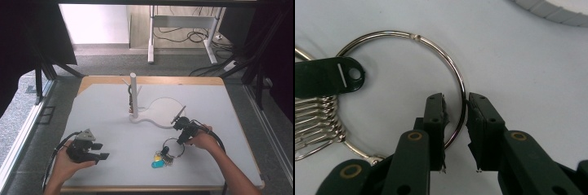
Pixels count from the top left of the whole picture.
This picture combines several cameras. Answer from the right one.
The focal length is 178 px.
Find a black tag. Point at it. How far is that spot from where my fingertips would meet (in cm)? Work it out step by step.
Where the fingertips would meet: at (454, 108), depth ≈ 11.2 cm
Black tag: at (320, 76), depth ≈ 10.2 cm
Ahead = object depth − fingertip depth = 10.2 − 11.2 = -1.0 cm
Right of the fingertips ≈ -7.8 cm
Down from the fingertips ≈ -1.9 cm
Distance = √(ahead² + right² + down²) = √((-1.0)² + (-7.8)² + (-1.9)²) = 8.1 cm
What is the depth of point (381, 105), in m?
0.115
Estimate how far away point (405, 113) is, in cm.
11.5
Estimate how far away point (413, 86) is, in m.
0.112
